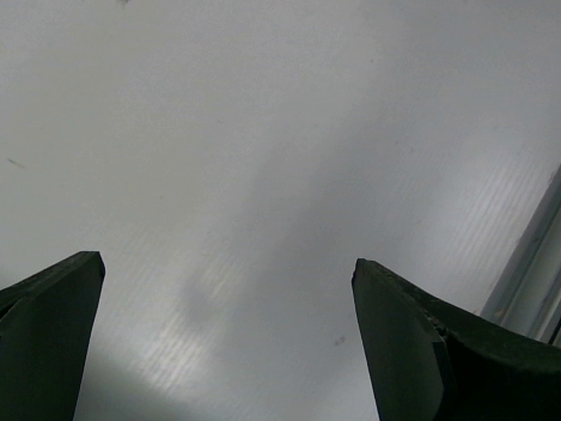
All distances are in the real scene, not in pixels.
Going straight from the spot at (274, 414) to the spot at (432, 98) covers 29cm.
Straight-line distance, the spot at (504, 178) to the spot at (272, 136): 19cm.
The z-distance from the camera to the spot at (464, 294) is 38cm.
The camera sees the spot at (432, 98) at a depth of 40cm.
